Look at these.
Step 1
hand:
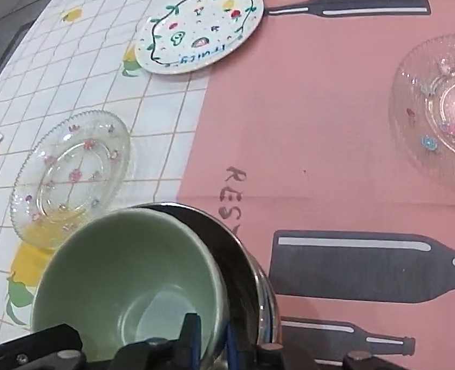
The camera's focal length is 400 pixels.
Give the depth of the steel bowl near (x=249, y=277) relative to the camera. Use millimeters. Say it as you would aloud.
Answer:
One hundred fifty-five millimetres.
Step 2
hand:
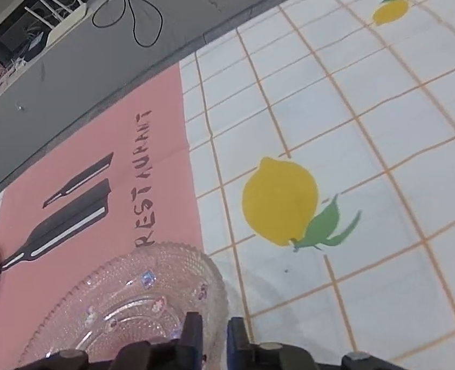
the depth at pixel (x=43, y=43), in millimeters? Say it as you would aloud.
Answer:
One thousand three hundred forty-five millimetres.
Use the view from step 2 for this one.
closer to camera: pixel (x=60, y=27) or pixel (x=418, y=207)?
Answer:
Pixel (x=418, y=207).
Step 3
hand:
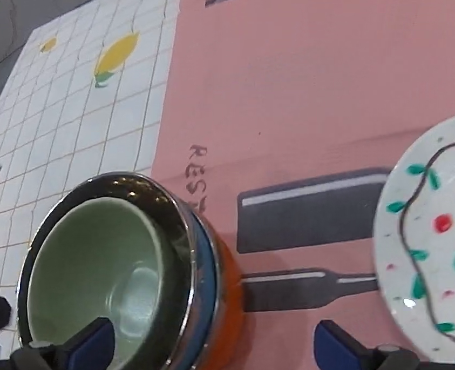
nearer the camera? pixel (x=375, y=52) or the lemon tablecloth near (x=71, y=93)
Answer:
Pixel (x=375, y=52).
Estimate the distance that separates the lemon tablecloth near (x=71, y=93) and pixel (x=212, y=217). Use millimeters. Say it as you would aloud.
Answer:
Two hundred ninety-seven millimetres.
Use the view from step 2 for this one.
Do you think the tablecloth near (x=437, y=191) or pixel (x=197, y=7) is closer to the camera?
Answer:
The tablecloth near (x=437, y=191).
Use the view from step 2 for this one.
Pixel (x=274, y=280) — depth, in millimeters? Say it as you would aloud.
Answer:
Two hundred seven millimetres.
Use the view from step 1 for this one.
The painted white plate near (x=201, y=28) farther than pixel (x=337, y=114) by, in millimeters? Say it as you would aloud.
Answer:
One hundred three millimetres.
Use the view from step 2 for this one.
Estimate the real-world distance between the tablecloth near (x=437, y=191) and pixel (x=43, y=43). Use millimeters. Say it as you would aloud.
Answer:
One thousand five hundred two millimetres.
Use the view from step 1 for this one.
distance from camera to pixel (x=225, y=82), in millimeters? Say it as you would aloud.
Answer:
Three hundred sixty-one millimetres.
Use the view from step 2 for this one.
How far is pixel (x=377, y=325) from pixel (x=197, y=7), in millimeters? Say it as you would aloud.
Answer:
One thousand two hundred ninety millimetres.
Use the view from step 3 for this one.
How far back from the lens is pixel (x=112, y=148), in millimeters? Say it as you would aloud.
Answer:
Three hundred seventy-nine millimetres.
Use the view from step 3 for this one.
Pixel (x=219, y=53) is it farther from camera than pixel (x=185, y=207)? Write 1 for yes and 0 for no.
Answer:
1
